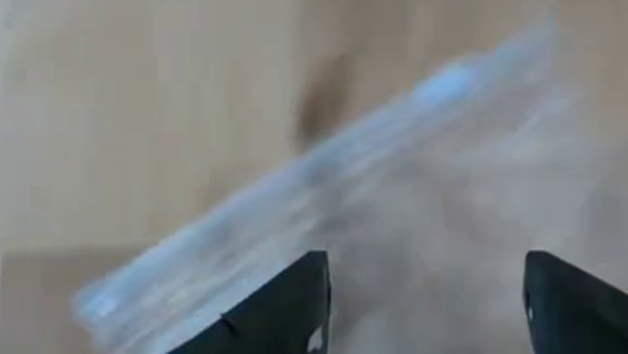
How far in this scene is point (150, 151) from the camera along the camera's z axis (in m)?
0.175

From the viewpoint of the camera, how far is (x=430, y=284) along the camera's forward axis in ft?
0.514

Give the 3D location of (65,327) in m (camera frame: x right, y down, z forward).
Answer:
(-0.074, 0.045, 0.168)

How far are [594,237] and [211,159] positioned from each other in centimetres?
12.2

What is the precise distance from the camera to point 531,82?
163 millimetres

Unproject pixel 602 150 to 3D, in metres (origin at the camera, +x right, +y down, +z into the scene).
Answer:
(0.092, -0.009, 0.156)

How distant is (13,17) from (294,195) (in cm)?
11.1

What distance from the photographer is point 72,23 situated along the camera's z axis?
0.608ft

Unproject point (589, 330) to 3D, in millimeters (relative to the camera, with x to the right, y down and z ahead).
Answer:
(42, 24, 75)

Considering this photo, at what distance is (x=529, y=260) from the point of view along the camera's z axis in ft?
0.337

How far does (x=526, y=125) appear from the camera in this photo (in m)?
0.161

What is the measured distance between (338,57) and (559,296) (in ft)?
0.363

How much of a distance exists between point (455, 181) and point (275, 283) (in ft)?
0.297

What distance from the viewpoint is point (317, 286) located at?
0.087 m

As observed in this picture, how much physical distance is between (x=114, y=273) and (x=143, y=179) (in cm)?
3.0

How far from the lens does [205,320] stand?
0.536ft

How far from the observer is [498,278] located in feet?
0.506

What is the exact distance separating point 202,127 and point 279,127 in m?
0.025
